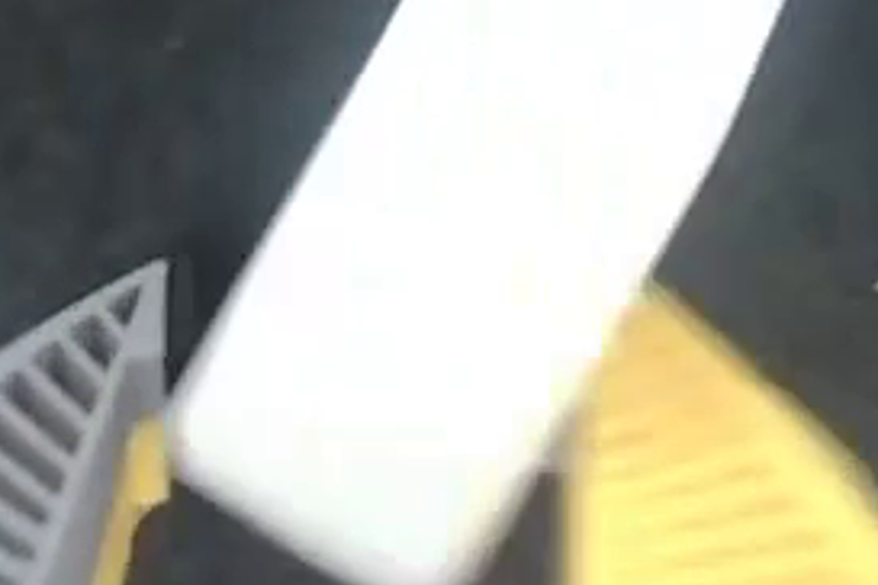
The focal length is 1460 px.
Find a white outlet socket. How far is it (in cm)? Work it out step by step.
Position in the image: (506, 181)
Edges: (365, 65), (666, 239)
Size in the image = √((666 − 365)² + (239 − 65)²) = 348 px
Physical size ≈ 2.3 cm
Depth = focal length × physical size / size in the image = 1460 × 2.3 / 348 = 9.6 cm
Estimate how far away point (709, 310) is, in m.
0.122
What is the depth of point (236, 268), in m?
0.121
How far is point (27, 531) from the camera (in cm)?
9.5
